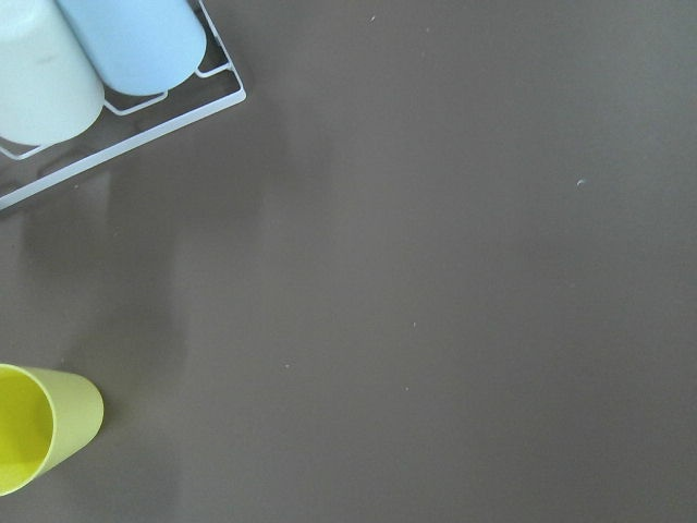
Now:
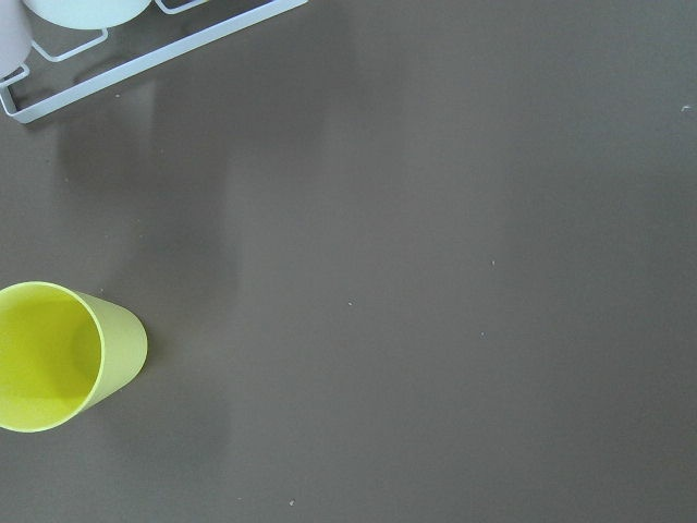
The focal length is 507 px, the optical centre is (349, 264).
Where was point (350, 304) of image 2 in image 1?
[285, 365]
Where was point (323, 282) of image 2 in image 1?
[262, 346]
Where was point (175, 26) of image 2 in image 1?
[128, 124]
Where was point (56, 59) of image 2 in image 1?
[19, 157]
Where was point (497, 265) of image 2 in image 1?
[415, 325]
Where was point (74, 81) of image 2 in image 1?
[37, 174]
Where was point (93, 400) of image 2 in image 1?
[49, 464]
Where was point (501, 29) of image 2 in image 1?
[413, 118]
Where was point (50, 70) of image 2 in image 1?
[15, 166]
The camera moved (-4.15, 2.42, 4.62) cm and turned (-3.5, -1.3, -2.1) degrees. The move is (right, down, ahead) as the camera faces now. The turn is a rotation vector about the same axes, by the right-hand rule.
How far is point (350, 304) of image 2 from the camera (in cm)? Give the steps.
Same point in image 1: (285, 365)
Lens distortion: small
With the camera's turn undone = (285, 365) rotated by (3.5, 1.3, 2.1) degrees = (294, 331)
Shift in x = 294 - 350 = -56 px
Pixels from centre = 294 - 349 = -55 px
Depth = (focal length * move right - pixels from centre * move ahead) / shift = (507 * (-4.15) - (-55) * 4.62) / (-56) = (-2104.05 - (-254.1)) / (-56) = -1849.95 / (-56) = 33.0 cm
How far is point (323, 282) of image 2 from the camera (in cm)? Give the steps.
Same point in image 1: (262, 346)
Lens distortion: small
With the camera's turn undone = (262, 346) rotated by (3.5, 1.3, 2.1) degrees = (272, 311)
Shift in x = 272 - 323 = -51 px
Pixels from centre = 272 - 349 = -77 px
Depth = (focal length * move right - pixels from centre * move ahead) / shift = (507 * (-4.15) - (-77) * 4.62) / (-51) = (-2104.05 - (-355.74)) / (-51) = -1748.31 / (-51) = 34.3 cm
